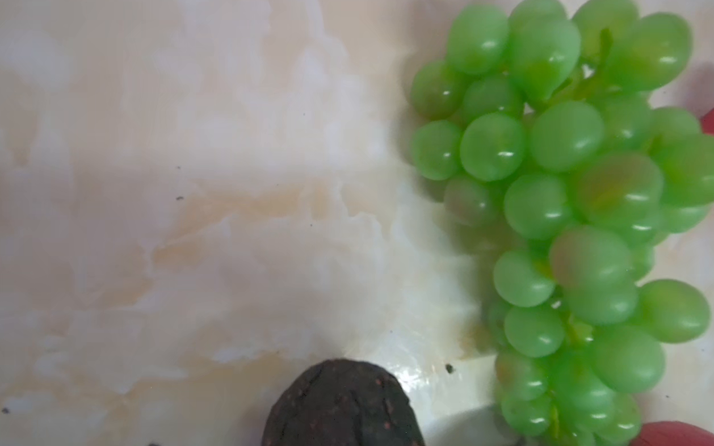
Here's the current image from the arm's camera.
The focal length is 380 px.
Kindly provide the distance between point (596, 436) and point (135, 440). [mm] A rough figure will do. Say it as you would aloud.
One hundred seventy-eight millimetres.

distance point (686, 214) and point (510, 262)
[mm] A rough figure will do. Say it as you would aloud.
Forty-nine millimetres.

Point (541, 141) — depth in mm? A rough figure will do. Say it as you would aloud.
One hundred eleven millimetres.

